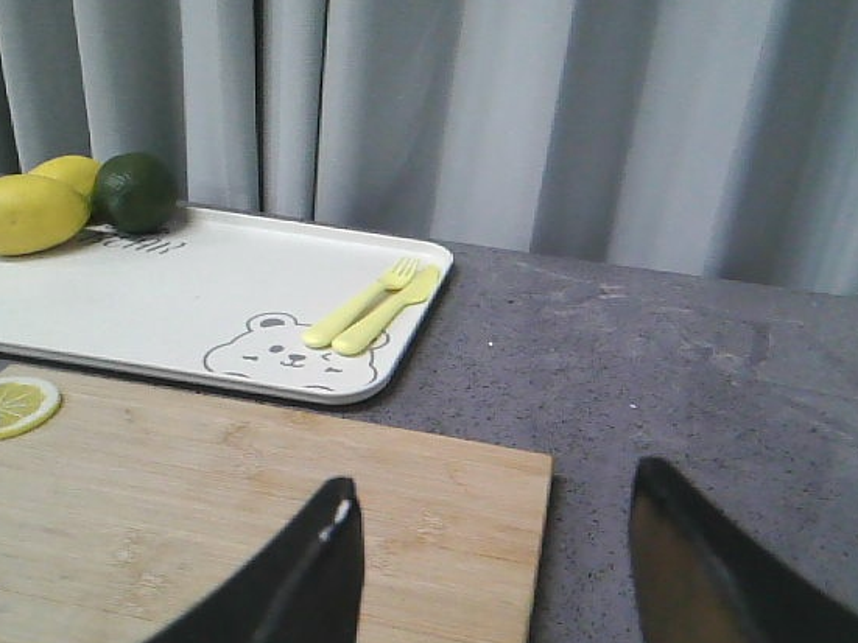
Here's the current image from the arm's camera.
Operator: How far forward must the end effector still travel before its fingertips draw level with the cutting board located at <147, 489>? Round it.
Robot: 22 centimeters
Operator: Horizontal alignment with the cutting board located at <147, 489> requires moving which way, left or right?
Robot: left
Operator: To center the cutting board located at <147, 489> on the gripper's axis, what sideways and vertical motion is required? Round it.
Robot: left: 17 centimeters and down: 14 centimeters
